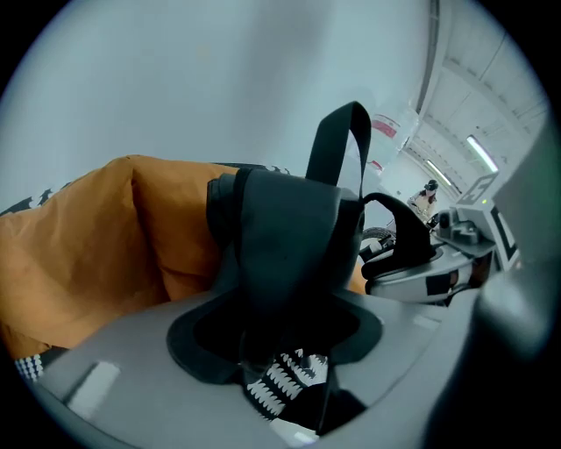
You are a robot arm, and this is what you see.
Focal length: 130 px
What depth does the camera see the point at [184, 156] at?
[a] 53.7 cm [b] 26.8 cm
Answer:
[b]
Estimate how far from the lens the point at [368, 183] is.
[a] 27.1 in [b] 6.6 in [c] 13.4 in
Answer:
[a]
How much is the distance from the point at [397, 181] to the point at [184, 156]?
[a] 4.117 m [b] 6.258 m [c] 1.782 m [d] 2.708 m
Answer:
[b]
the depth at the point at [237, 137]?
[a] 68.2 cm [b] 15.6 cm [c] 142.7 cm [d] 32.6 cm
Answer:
[d]
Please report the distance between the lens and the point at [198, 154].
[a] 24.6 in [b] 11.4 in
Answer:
[b]
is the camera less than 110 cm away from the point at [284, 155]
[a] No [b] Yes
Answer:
[b]
